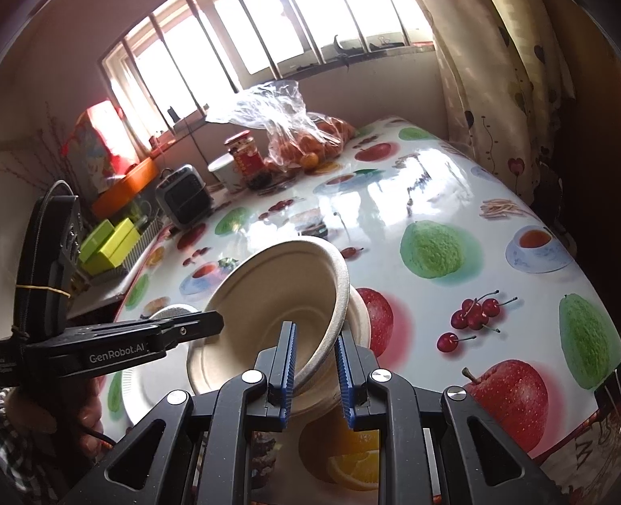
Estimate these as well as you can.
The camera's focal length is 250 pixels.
How far is the bowl located at column 272, row 296 from the plate located at column 132, row 389?
A: 256 mm B: 995 mm C: 504 mm
Answer: A
How far is point column 299, row 406 from point column 106, row 204?
A: 930 mm B: 1866 mm
Answer: A
How far is point column 256, row 285 from point column 253, row 338?
A: 43 mm B: 192 mm C: 405 mm D: 91 mm
Answer: A
How far is point column 217, row 209 from point column 173, row 119?
A: 146 mm B: 262 mm C: 470 mm D: 81 mm
Answer: C
In terms of depth, which comes first from the camera: the plate located at column 132, row 389 or the bowl located at column 272, row 296?
A: the bowl B: the plate
Answer: A
Is point column 299, row 406 more than 200 mm from where the picture was taken?
A: Yes B: No
Answer: B
Give the depth of point column 106, row 204 relative to the camera.
A: 1269 mm B: 645 mm
Answer: B
Quick one: depth of point column 256, row 285?
A: 20 mm B: 91 mm C: 195 mm D: 42 mm
Answer: C
